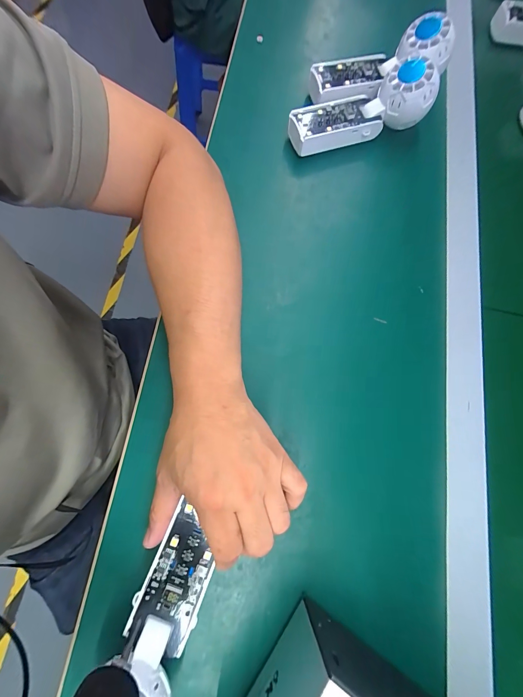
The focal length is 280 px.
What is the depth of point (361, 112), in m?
0.307
